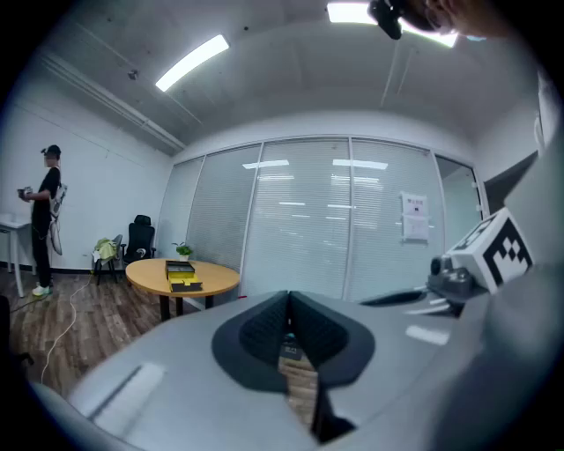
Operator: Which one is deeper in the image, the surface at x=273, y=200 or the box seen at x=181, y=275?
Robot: the surface at x=273, y=200
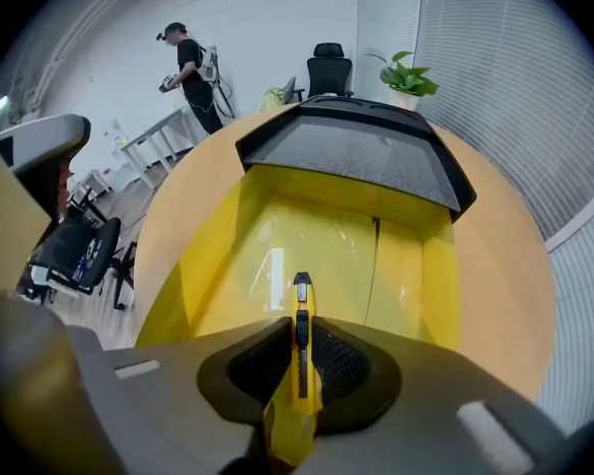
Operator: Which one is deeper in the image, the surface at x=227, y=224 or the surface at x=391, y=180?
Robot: the surface at x=227, y=224
